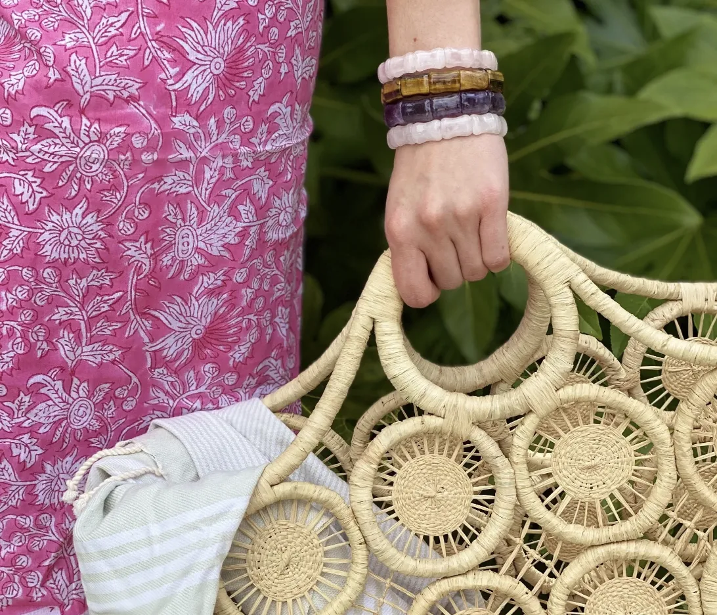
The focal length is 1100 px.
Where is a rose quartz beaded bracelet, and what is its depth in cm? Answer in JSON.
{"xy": [436, 62], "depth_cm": 62.3}
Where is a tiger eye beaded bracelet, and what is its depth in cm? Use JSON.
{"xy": [441, 84], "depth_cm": 62.1}
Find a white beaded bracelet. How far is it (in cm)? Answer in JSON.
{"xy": [446, 129], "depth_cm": 61.8}
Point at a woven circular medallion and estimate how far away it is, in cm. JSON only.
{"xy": [431, 497], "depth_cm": 68.2}
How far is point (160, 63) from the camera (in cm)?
63.4
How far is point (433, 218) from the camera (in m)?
0.617
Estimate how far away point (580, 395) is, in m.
0.674
